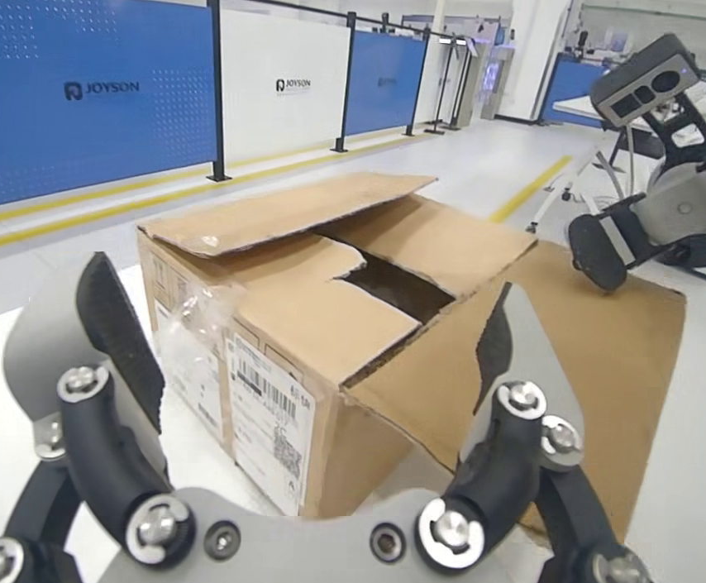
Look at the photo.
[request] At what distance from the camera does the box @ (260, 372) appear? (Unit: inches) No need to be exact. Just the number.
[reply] 10
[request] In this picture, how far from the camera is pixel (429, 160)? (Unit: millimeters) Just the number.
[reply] 3931
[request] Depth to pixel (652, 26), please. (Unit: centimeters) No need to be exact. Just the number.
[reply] 679
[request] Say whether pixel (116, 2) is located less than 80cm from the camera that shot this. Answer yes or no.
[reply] no
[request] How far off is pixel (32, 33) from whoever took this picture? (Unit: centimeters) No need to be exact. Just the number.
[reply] 146
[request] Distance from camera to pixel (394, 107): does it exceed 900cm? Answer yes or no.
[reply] no
